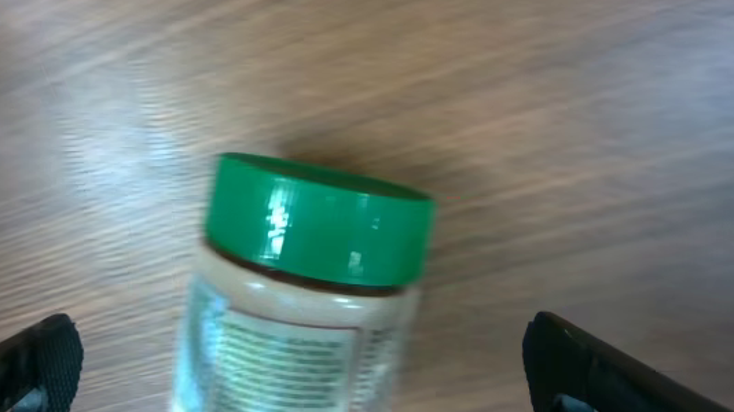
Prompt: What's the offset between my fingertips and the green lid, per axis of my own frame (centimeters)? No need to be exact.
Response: right 1 / up 1 / forward 3

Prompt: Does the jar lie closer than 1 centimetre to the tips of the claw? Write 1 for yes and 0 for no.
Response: 0

